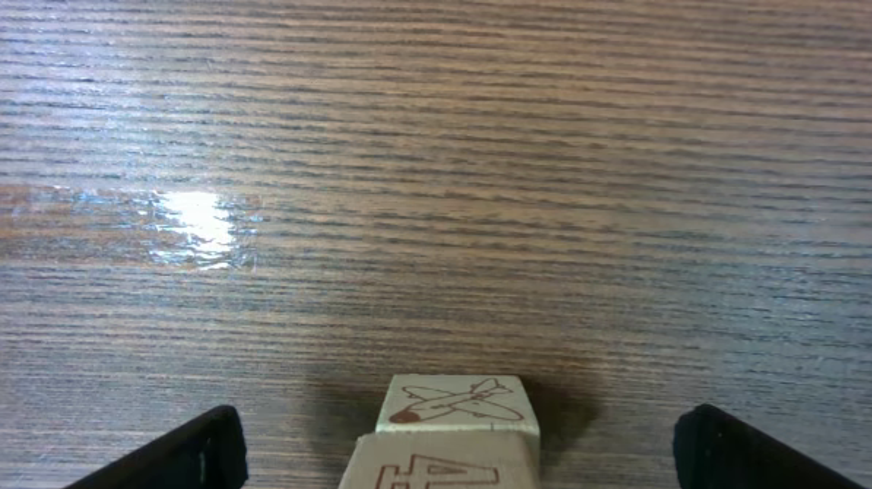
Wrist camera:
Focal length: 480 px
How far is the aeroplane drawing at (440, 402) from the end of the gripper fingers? approx. 8 mm
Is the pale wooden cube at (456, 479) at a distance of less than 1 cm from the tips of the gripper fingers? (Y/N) N
